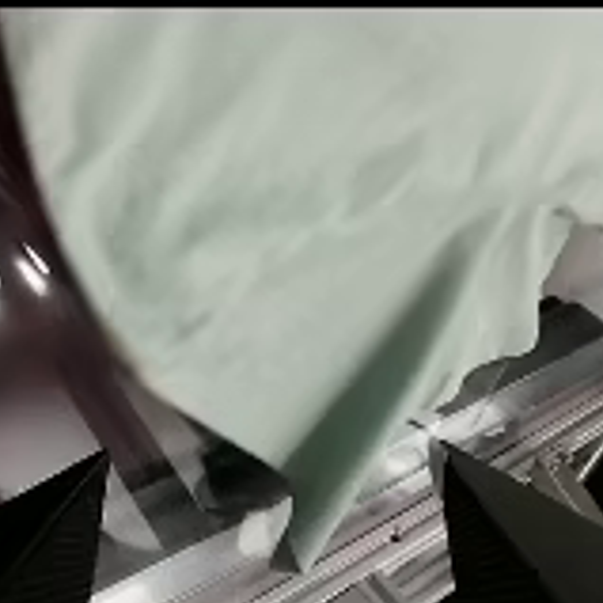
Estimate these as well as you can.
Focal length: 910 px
**From the camera's point of view, is the point at column 494, row 92 or the point at column 108, row 339 farther away?**
point at column 494, row 92

**closer one? the point at column 434, row 506 / the point at column 392, row 187**
point at column 392, row 187

**Which is more close to camera, the point at column 487, row 221 or the point at column 419, row 127?**
point at column 419, row 127

